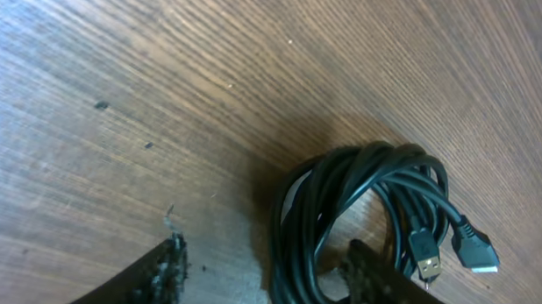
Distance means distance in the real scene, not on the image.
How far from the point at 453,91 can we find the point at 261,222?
138 mm

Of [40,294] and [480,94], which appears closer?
[40,294]

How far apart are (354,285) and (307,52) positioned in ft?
0.32

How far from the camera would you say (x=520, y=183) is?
9.00 inches

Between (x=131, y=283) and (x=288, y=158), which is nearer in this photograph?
(x=131, y=283)

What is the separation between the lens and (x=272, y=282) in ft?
0.45

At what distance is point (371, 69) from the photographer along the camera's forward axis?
0.14m

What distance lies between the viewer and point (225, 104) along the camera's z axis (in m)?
0.12

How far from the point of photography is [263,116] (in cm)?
13.2

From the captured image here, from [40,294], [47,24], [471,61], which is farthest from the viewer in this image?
[471,61]

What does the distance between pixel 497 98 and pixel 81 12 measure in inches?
9.18

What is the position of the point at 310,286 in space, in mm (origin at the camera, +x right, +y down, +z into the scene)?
(18, 59, 125)

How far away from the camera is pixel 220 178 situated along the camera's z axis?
134 millimetres

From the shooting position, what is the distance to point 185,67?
0.373 ft

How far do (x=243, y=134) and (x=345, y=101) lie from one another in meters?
0.06

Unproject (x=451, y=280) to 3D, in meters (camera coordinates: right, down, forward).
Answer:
(0.152, 0.109, 0.239)

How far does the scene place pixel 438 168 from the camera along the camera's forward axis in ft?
0.51
